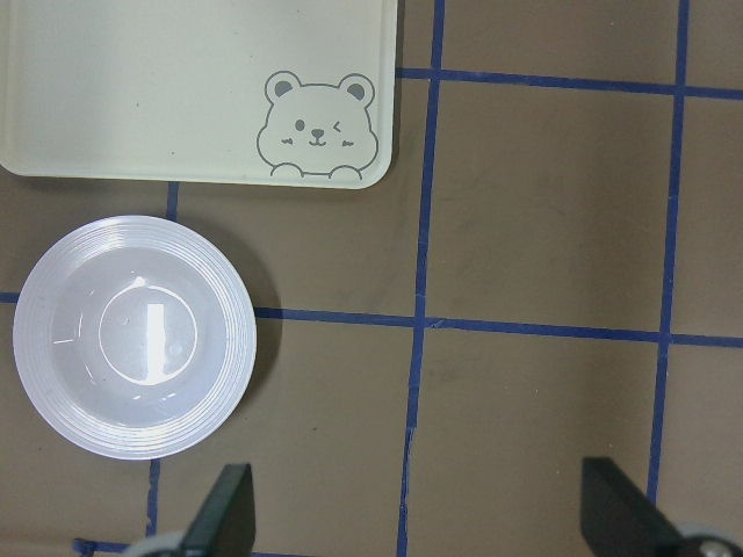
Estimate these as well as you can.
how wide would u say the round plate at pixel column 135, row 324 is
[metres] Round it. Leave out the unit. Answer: 0.22
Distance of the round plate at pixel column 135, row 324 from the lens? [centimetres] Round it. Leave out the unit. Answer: 52
